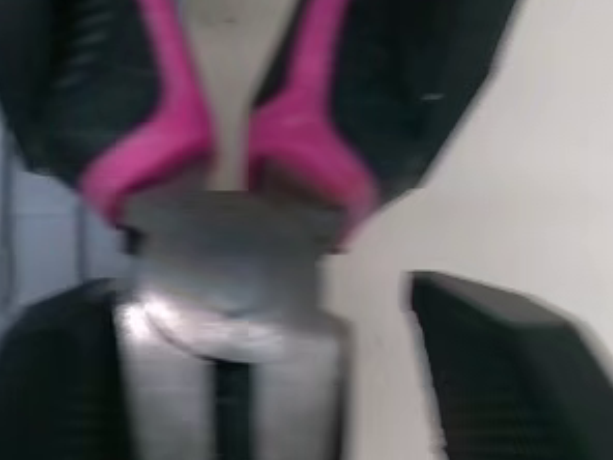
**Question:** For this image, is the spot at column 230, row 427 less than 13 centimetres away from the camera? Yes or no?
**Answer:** yes

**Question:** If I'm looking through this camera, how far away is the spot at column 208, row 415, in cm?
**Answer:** 7.9 centimetres

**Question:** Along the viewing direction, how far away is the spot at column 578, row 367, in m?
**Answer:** 0.074 metres

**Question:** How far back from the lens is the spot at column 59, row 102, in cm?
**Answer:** 9.0 centimetres

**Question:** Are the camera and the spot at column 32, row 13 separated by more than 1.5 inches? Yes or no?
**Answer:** yes

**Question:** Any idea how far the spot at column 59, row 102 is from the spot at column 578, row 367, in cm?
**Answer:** 6.0 centimetres

